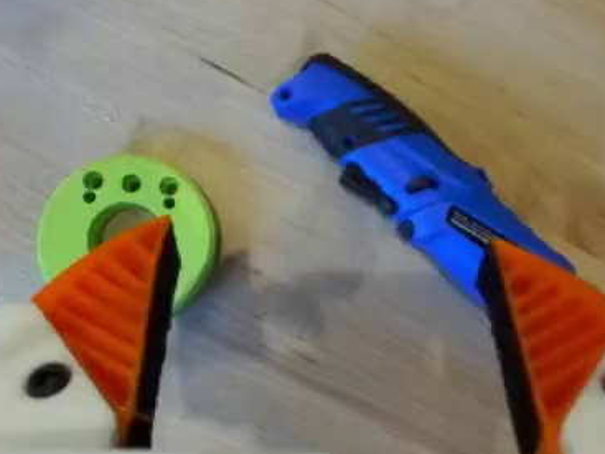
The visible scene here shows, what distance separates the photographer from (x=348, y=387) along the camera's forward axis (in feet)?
1.074

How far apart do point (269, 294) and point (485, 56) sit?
7.40 inches

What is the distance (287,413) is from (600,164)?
0.230 meters

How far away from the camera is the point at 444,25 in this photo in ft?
1.161

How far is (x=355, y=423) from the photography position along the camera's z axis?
0.325m

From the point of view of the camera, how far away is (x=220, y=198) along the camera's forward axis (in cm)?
33.7

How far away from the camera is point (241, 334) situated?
1.078ft

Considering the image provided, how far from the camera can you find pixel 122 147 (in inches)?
13.31

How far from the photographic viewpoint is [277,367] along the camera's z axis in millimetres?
327

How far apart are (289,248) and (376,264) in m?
0.050

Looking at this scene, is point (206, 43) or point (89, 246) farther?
point (206, 43)

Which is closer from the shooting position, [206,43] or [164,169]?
[164,169]

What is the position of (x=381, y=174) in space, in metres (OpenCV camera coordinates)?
(0.040, -0.027, 0.302)

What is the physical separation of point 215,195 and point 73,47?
0.381ft

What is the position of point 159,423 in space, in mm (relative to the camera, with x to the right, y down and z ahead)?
(-75, 104, 322)

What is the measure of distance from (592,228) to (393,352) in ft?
0.449

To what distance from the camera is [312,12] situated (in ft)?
1.154

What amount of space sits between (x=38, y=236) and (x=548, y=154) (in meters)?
0.283

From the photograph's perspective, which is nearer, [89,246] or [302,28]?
[89,246]

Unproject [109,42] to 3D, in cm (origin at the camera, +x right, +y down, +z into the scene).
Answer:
(-10.9, -10.4, 34.5)

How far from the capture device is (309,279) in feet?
1.093
